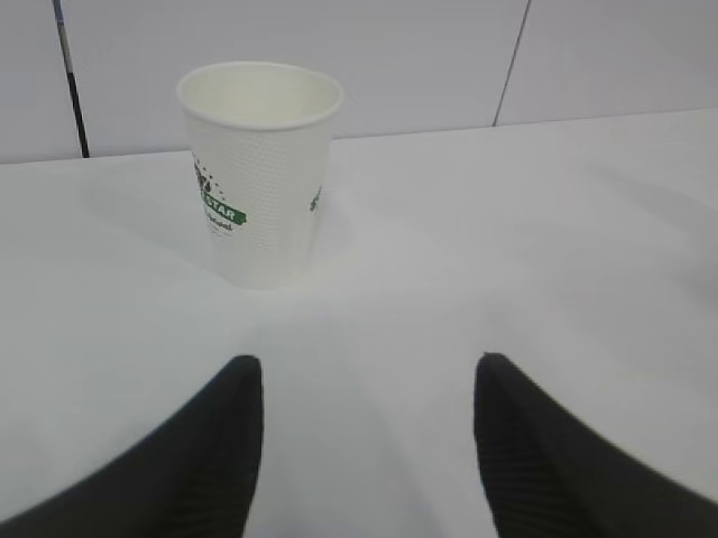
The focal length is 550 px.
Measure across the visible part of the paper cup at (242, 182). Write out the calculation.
Real size ~ 13.1 cm
Opposite edges: (225, 277), (265, 63)
Size in the image = sqrt((265 - 225)**2 + (277 - 63)**2) = 218 px
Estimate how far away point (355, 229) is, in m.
0.408
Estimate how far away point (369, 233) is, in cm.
40.4
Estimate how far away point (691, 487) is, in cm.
26.3
